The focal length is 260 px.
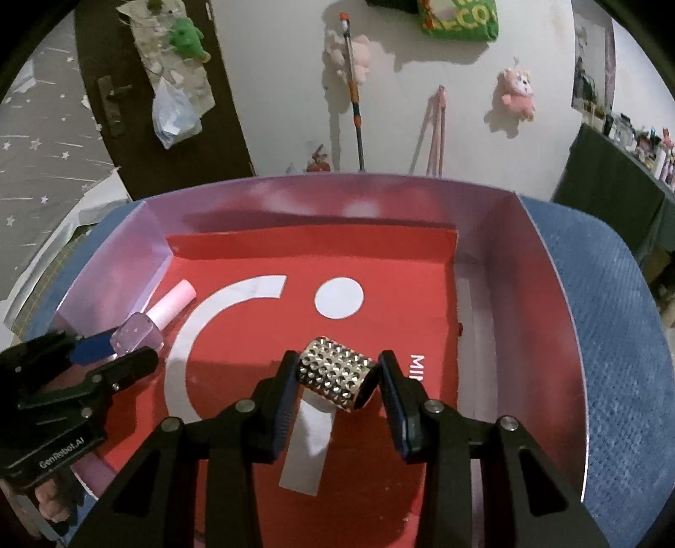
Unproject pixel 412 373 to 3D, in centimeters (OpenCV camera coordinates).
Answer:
(4.2, 4.5, 13.6)

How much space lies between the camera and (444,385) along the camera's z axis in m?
0.127

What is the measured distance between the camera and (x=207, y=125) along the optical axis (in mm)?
940

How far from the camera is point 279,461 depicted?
0.373 feet

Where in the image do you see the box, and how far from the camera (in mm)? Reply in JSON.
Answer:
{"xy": [540, 269], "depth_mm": 94}

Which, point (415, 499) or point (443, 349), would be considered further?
point (443, 349)

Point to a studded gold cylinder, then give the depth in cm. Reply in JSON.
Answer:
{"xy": [336, 372], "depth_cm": 10.2}

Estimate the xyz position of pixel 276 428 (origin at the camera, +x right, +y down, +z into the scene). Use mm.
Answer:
(-19, 41, 70)

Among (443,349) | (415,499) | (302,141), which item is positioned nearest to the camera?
(415,499)

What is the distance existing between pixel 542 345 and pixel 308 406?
122 millimetres

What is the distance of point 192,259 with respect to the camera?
0.224m

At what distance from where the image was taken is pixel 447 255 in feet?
0.556

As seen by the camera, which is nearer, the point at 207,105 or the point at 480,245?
the point at 480,245

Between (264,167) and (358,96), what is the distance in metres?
0.771

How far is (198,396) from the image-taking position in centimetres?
14.2

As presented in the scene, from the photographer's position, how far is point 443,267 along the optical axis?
0.565 ft

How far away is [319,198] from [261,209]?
49 mm

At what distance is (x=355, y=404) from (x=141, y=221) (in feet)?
0.833

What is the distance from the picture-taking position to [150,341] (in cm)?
14.0
